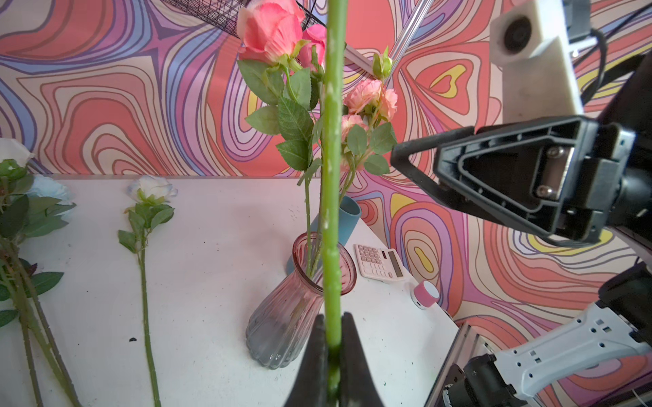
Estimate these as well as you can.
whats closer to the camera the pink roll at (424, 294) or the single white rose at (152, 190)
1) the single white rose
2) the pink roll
1
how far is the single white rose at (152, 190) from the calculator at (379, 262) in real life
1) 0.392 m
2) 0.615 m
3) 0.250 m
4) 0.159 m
2
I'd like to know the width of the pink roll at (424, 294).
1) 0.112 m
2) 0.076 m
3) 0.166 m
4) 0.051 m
2
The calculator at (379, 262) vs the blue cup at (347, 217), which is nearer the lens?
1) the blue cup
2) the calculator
1
